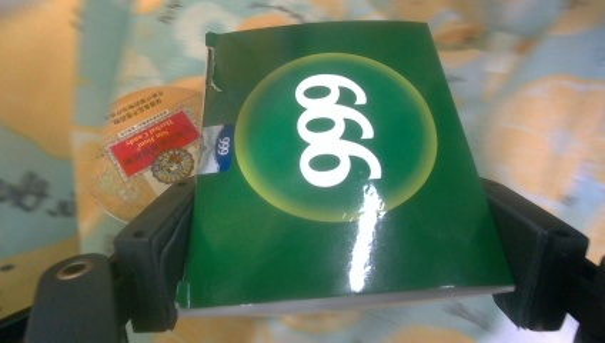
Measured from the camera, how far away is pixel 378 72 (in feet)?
0.278

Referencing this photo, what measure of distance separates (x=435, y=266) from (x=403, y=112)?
38 mm

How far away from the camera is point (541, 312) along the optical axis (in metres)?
0.064

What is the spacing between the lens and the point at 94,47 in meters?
0.169

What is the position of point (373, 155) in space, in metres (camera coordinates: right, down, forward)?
(0.017, -0.004, 0.074)

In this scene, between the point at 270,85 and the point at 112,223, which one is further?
the point at 112,223

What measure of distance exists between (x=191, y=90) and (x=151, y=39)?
0.148 feet

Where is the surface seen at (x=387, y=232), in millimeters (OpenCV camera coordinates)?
(19, 13, 68)

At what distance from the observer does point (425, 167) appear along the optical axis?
7.3 cm

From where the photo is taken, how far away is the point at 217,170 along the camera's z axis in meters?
0.076

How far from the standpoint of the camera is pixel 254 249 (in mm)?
68

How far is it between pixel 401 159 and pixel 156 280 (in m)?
0.060

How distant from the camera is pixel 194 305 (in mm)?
65

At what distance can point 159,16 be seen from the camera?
0.186 metres

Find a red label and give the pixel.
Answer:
[146, 162]

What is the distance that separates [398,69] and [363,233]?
4.7 centimetres
